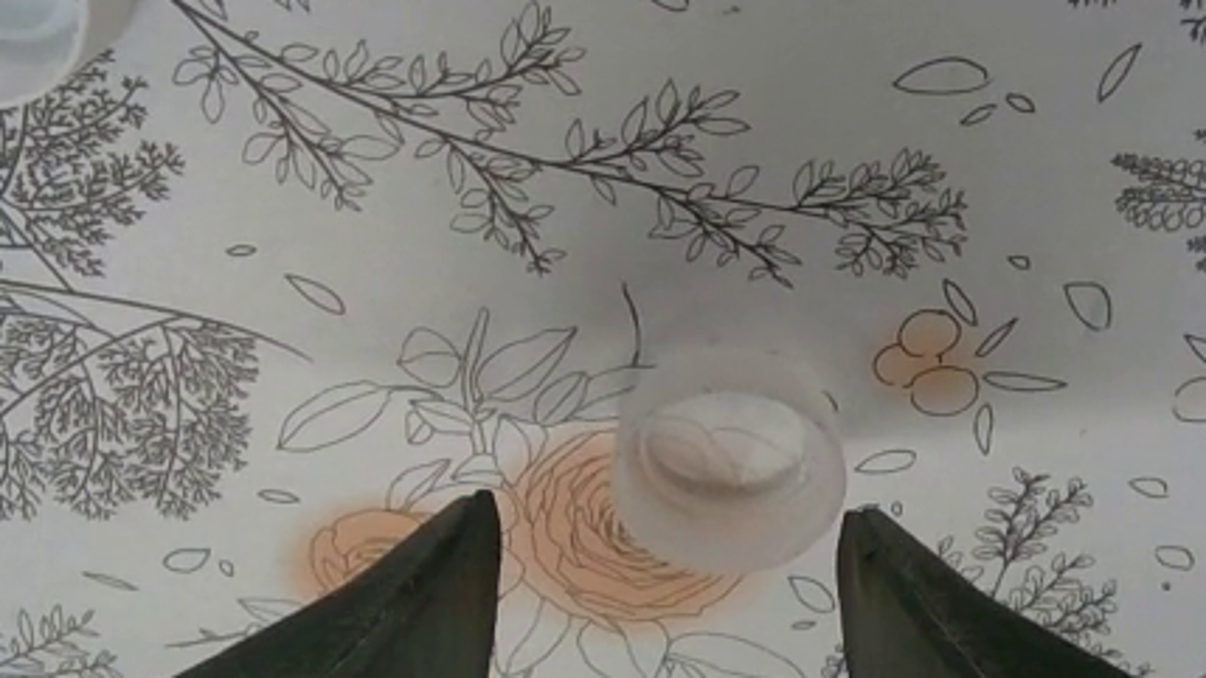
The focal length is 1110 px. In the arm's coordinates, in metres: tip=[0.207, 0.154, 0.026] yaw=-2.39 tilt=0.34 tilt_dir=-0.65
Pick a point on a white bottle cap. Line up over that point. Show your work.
White bottle cap: pixel (726, 465)
Spot straight below the gripper: (676, 451)
Gap right in the picture ≈ 0.008 m
Gap up in the picture ≈ -0.002 m
Picture right, in the arm's axes = (cos(yaw), sin(yaw)) = (cos(-2.39), sin(-2.39)) = (-0.731, -0.683)
Picture up, in the arm's axes = (-sin(yaw), cos(yaw)) = (0.683, -0.731)
Move = gap right × picture right + gap up × picture up = 0.008 × (-0.731, -0.683) + (-0.002) × (0.683, -0.731) = (-0.007, -0.004) m
Target = tip + move = (0.207, 0.154) + (-0.007, -0.004) = (0.200, 0.150) m
Distance to move = √((-0.007)² + (-0.004)²) = 0.008 m
Lined up before the move (within 0.02 m)? 0.008 < 0.02, so yes
